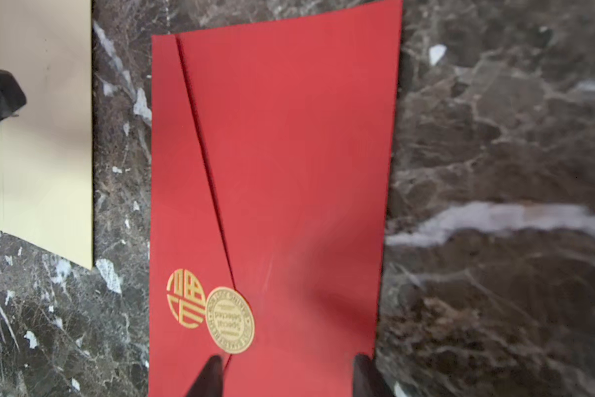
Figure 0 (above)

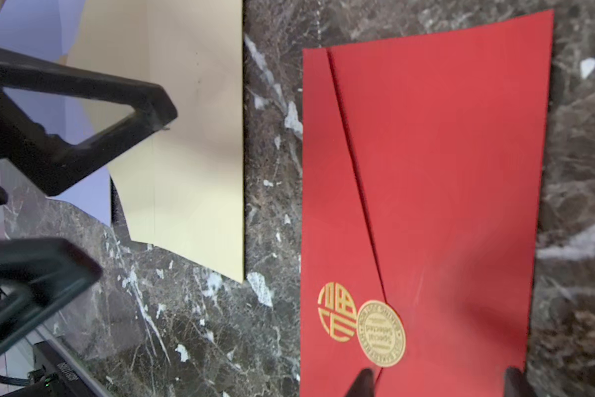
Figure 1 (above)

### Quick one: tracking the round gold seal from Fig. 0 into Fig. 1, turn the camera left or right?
right

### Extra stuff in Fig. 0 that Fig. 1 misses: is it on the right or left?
right

